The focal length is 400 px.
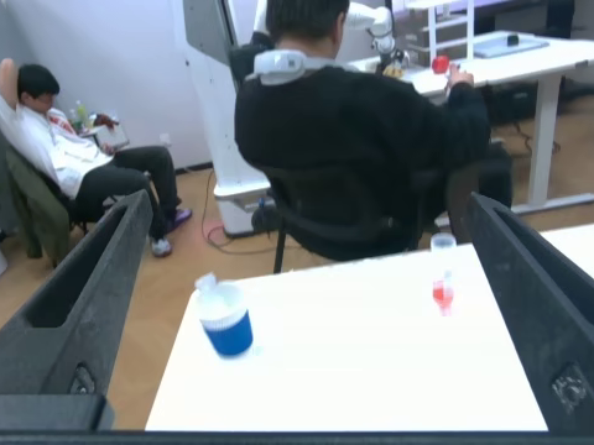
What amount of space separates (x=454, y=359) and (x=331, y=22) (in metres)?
0.746

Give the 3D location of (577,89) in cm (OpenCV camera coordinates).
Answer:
(203.2, -96.6, 298.1)

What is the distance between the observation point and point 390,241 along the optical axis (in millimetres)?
1202

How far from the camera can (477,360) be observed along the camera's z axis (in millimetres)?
501

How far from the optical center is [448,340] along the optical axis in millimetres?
535

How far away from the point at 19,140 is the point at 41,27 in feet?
4.716

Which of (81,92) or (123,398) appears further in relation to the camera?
(81,92)

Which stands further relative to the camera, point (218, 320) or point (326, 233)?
point (326, 233)

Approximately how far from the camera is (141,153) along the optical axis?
2.364 meters

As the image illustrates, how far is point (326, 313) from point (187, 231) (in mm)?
2076

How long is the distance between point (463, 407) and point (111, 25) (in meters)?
3.488

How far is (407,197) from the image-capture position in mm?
1088

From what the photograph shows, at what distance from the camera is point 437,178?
104.7cm

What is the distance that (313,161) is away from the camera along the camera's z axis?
100.6cm

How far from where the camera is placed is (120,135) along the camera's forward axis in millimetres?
3221

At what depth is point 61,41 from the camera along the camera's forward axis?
299.6 cm

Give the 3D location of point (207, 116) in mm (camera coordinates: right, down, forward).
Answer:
(-465, -547, 2045)

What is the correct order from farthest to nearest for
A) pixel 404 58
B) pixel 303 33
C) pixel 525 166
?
pixel 525 166, pixel 404 58, pixel 303 33

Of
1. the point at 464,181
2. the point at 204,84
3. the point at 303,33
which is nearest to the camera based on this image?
the point at 303,33

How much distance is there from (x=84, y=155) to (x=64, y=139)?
0.144 metres

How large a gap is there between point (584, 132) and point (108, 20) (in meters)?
3.467

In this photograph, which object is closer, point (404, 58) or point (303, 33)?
point (303, 33)

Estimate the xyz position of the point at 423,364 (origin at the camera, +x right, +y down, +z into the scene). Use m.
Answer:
(0.159, 0.178, 0.510)
